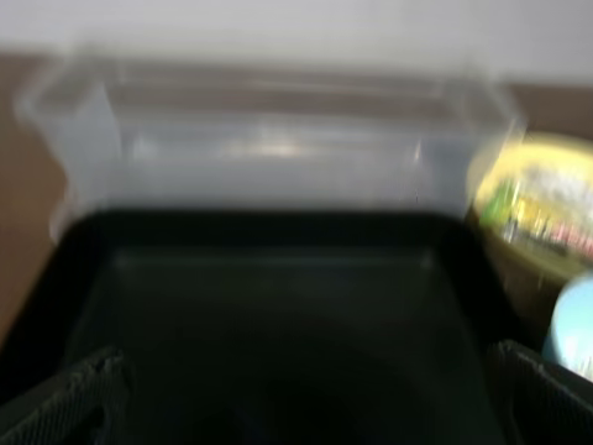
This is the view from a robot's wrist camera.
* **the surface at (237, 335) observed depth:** 24.9 cm.
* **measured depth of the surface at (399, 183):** 35.4 cm.
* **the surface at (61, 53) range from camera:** 56.3 cm.
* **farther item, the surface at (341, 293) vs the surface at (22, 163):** The surface at (22, 163).
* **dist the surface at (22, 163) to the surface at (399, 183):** 34.9 cm.
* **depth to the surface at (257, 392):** 22.3 cm.
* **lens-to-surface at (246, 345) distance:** 24.4 cm.
